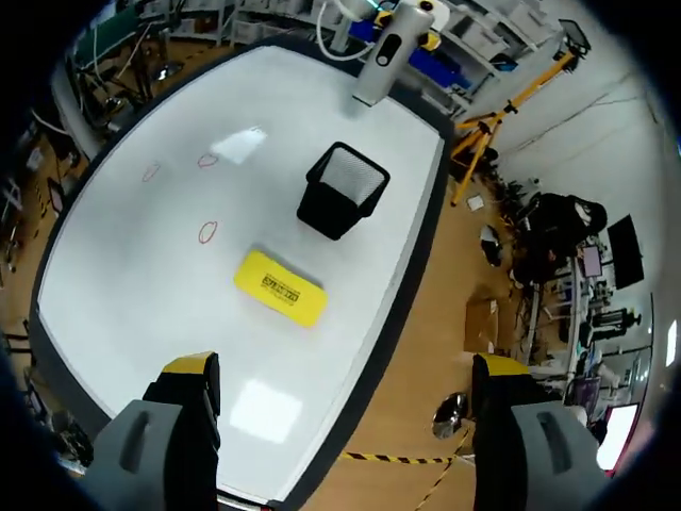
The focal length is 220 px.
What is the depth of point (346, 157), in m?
0.252
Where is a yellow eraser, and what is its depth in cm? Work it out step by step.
Location: (284, 292)
Edge pixels: (270, 306), (291, 272)
Size in the image = √((291 − 270)² + (306 − 272)²) = 40 px
Physical size ≈ 4.6 cm
Distance from the camera = focal length × physical size / size in the image = 220 × 4.6 / 40 = 25.3 cm
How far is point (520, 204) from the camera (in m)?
2.025
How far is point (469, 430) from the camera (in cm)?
123.7
